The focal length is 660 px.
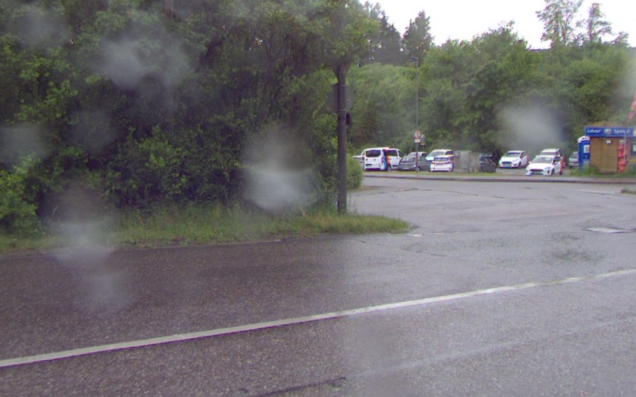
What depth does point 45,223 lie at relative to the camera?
33.4 ft

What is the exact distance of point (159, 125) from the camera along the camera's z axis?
12283mm

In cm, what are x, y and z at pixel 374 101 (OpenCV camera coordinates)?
(617, -1047, 7521)

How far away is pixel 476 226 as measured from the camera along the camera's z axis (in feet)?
44.3

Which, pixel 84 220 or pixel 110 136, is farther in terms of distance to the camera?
pixel 110 136

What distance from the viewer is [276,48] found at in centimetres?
1246

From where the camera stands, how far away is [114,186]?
36.6ft

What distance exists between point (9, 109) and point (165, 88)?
3018 mm

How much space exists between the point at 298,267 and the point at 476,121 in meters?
62.2

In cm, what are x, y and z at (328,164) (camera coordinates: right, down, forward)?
(19, -69, 1412)

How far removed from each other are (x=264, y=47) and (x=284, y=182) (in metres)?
2.49

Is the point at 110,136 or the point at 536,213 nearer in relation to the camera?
the point at 110,136

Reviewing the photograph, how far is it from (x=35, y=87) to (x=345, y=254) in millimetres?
6100

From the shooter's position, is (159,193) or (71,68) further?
(159,193)

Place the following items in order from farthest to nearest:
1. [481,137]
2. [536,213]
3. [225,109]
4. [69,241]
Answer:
[481,137]
[536,213]
[225,109]
[69,241]

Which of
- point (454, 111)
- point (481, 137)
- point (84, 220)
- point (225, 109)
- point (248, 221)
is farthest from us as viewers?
point (454, 111)

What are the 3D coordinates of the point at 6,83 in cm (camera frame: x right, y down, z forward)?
(-482, -169, 950)

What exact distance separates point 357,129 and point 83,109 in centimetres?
6454

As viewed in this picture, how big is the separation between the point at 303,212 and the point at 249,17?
3582mm

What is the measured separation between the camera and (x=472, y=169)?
1743 inches

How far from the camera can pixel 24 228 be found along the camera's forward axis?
9.38 metres

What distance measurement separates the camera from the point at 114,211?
10532mm

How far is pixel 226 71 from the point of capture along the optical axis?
490 inches
